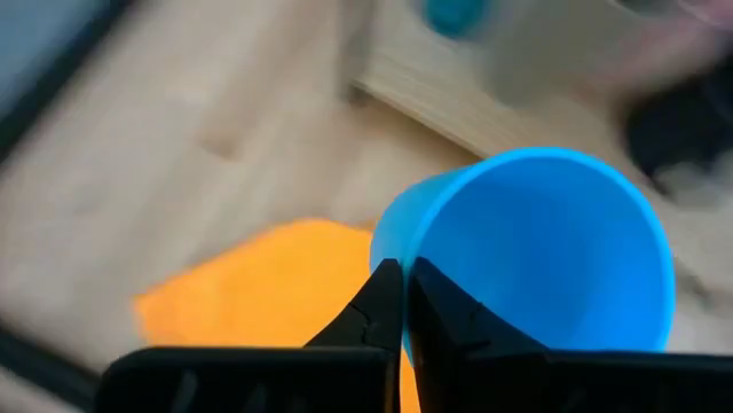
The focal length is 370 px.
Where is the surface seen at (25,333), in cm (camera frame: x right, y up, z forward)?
(-24.8, -8.8, 26.5)

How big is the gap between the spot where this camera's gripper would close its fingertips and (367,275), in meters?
0.185

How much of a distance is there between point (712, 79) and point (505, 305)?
23.8 cm

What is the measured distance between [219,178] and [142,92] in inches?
3.84

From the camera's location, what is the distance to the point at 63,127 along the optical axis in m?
0.292

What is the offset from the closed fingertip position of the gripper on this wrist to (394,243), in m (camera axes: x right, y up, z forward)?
(-0.003, 0.009, 0.005)

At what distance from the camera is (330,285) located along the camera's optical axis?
28.7 cm

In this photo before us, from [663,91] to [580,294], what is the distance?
0.246 meters

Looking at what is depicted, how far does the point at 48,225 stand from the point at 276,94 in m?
0.204

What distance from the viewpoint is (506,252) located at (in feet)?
0.526

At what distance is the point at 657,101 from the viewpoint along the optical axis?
29.0 cm

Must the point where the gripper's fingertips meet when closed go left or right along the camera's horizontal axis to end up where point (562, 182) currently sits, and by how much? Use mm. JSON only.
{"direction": "right", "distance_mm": 56}

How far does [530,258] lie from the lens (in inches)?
6.12

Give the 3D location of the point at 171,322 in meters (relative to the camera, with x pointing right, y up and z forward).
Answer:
(-0.145, -0.082, 0.268)

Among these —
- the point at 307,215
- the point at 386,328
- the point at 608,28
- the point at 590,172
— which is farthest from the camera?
the point at 307,215

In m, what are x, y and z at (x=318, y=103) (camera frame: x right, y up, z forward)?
(-0.046, 0.096, 0.333)

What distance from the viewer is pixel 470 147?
30.5 cm

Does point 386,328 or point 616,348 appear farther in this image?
point 616,348

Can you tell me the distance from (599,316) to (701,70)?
238mm

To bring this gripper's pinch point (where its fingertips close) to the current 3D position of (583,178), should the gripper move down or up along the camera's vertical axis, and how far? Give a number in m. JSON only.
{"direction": "up", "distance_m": 0.029}

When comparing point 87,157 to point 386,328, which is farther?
point 87,157

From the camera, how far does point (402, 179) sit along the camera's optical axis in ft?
1.080

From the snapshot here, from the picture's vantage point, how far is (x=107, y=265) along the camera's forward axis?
28.3cm

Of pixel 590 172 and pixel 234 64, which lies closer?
pixel 590 172

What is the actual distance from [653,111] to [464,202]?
24.5 cm

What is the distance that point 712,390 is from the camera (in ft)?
0.116

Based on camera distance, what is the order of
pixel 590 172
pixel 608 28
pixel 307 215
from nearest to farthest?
1. pixel 590 172
2. pixel 608 28
3. pixel 307 215
